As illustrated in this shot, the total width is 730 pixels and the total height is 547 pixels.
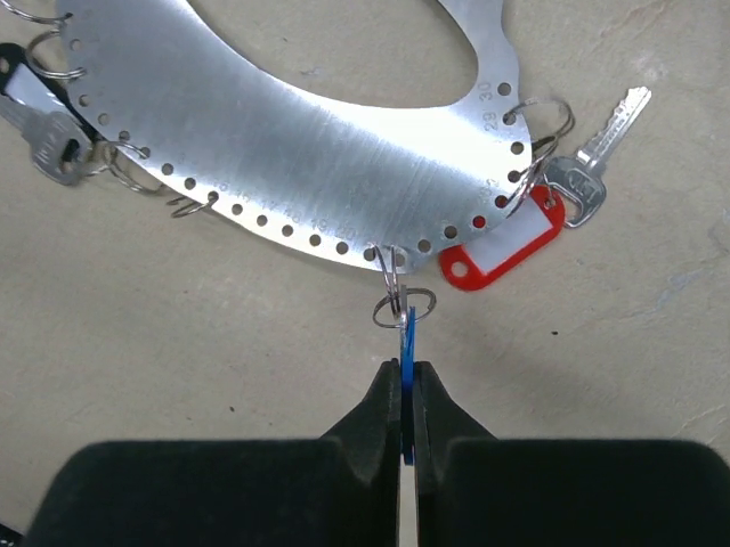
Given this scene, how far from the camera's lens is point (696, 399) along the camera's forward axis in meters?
0.172

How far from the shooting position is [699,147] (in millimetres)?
159

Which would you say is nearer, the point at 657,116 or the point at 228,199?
the point at 657,116

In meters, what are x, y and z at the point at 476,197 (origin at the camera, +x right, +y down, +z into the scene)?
(0.039, -0.027, 0.172)

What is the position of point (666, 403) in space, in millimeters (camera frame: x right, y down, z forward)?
(114, 49, 175)

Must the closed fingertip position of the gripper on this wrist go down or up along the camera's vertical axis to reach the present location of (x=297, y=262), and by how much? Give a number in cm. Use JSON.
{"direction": "up", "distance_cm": 3.2}

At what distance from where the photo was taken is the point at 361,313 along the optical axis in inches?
7.46

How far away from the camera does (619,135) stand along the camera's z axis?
163 mm

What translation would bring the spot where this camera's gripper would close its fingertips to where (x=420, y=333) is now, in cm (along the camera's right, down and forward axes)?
(0.8, -0.5, 3.9)

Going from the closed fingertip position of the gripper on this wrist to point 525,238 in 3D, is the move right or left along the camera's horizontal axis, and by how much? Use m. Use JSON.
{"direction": "right", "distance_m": 0.044}

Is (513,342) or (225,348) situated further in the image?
(225,348)

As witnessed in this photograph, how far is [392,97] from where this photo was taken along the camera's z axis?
0.175 metres

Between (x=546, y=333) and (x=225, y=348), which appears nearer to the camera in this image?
(x=546, y=333)

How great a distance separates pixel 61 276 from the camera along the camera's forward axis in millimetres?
208

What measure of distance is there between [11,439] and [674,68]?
0.300 m

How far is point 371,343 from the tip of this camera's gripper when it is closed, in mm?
45

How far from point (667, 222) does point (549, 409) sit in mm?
81

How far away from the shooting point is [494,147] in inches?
6.67

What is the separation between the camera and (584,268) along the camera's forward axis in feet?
0.565

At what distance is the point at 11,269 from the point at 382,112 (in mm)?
161

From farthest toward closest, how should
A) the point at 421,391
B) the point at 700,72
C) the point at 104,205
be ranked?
the point at 104,205 > the point at 700,72 > the point at 421,391

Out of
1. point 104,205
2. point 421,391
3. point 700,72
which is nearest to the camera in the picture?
point 421,391

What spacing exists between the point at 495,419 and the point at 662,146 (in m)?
0.116

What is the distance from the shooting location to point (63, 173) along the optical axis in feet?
0.658

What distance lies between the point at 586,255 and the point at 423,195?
63 millimetres

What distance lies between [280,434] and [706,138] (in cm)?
19.4

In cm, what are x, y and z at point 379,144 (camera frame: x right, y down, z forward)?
(0.5, -4.6, 17.7)
